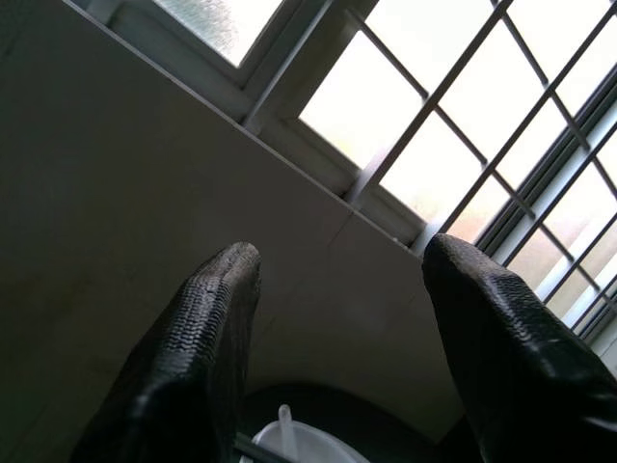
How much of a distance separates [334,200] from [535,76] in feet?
1.451

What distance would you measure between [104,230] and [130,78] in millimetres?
155

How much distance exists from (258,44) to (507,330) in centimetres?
47.6

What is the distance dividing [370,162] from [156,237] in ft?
1.040

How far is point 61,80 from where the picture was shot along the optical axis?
13.19 inches

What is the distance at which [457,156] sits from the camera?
0.657m

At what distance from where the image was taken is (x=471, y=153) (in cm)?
65.5

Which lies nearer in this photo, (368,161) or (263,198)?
(263,198)

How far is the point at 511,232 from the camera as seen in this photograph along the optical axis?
75.8 centimetres

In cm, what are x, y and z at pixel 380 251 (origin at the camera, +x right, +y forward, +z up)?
(10.0, 54.4, -3.7)

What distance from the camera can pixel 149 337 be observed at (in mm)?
64

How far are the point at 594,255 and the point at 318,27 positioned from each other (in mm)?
827

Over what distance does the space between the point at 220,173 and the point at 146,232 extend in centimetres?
10.2

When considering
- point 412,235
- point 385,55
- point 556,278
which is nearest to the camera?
point 385,55

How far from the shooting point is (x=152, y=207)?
40.8 centimetres

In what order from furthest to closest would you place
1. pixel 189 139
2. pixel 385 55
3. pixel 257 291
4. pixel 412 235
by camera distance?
1. pixel 412 235
2. pixel 385 55
3. pixel 189 139
4. pixel 257 291

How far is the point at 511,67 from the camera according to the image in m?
0.623

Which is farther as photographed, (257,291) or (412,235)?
(412,235)

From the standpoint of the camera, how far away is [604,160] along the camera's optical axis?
78.5 cm

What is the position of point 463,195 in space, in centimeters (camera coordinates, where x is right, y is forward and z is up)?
(25.6, 64.3, 4.9)

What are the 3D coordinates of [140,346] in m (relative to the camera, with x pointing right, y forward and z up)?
(-0.028, 0.064, -0.020)

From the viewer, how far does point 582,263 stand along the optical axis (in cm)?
88.2

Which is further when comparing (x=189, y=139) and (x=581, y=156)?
(x=581, y=156)
